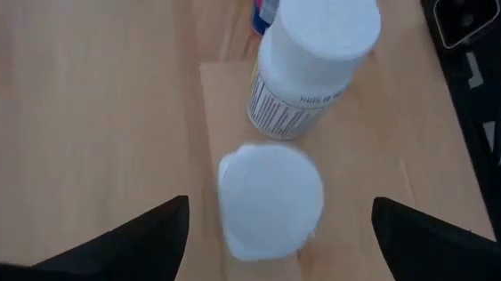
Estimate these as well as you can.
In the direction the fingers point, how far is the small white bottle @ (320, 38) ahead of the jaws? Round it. approximately 3 cm
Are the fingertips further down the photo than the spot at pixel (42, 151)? yes
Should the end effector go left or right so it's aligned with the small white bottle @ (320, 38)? right
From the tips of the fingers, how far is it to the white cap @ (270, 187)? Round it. approximately 1 cm
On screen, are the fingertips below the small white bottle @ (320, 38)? yes
